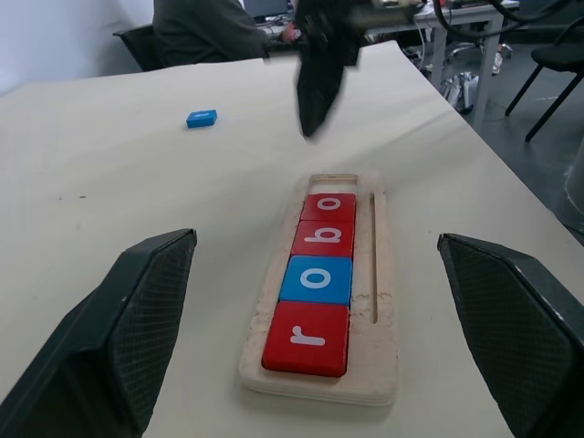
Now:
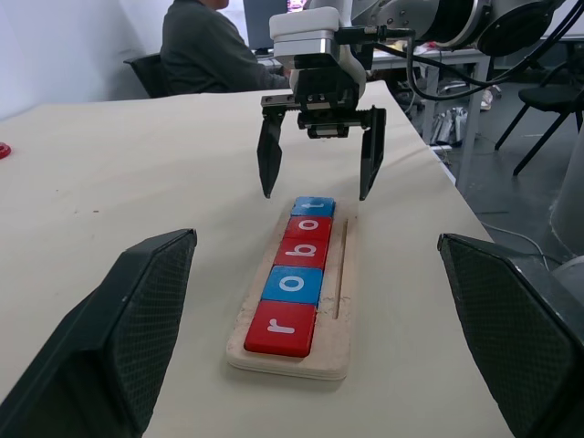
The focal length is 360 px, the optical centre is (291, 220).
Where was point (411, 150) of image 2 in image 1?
[435, 113]
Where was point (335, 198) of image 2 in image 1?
[356, 171]
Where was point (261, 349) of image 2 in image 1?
[284, 368]
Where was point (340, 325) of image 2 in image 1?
[382, 331]
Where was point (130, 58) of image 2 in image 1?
[120, 31]
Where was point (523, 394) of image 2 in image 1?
on the gripper
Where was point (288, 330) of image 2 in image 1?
[317, 341]
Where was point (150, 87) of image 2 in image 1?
[142, 60]
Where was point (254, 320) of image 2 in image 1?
[272, 328]
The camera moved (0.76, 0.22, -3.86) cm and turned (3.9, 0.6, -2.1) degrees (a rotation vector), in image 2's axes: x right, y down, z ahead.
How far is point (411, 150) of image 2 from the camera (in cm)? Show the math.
Same point in image 1: (435, 113)
Lens distortion: small
With the camera's turn undone = (435, 113) rotated by (-3.9, -0.6, 2.1) degrees = (432, 145)
Shift in x = 432 - 411 = 21 px
Pixels from centre = 432 - 291 = 141 px
Depth = (focal length · move right - pixels from centre · move ahead) / shift = (360 · 0.76 - 141 · (-3.86)) / 21 = (273.6 - (-544.26)) / 21 = 817.86 / 21 = 38.9 cm
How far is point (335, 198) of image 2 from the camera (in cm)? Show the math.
Same point in image 1: (356, 171)
Lens distortion: small
With the camera's turn undone = (356, 171) rotated by (-3.9, -0.6, 2.1) degrees = (353, 198)
Shift in x = 353 - 335 = 18 px
Pixels from centre = 353 - 291 = 62 px
Depth = (focal length · move right - pixels from centre · move ahead) / shift = (360 · 0.76 - 62 · (-3.86)) / 18 = (273.6 - (-239.32)) / 18 = 512.92 / 18 = 28.5 cm
